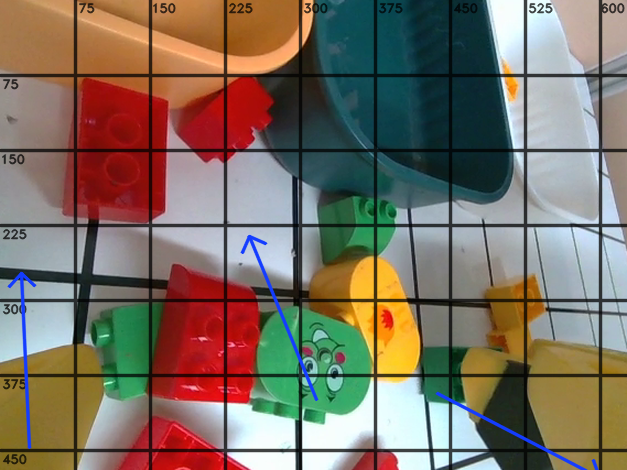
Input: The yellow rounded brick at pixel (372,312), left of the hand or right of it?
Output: right
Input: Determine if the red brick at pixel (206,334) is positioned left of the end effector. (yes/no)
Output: yes
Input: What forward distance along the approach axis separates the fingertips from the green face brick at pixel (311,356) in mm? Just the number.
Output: 66
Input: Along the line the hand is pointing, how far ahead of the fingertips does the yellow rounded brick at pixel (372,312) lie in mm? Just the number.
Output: 98
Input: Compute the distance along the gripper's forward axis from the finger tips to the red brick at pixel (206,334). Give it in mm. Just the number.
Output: 45
